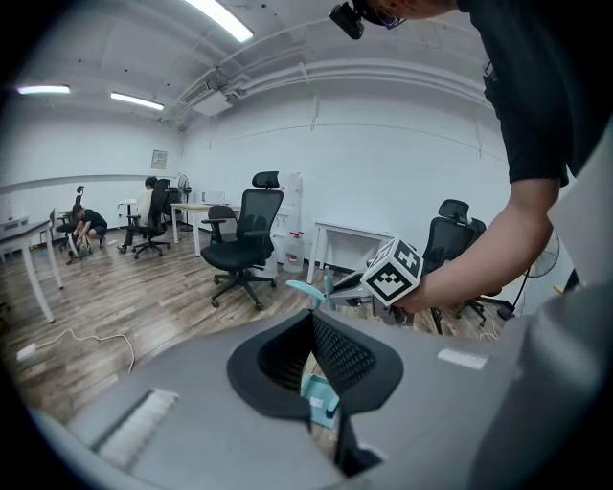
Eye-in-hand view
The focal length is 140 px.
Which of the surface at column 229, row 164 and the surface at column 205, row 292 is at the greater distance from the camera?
the surface at column 229, row 164
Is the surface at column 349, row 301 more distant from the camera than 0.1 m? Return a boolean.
true
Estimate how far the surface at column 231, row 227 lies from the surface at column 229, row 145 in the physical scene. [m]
1.79 m
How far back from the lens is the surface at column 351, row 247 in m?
2.01 m
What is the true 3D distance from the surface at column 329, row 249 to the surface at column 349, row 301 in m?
1.86 m
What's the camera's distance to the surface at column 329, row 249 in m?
2.12 m
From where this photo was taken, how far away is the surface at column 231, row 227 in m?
2.22 m
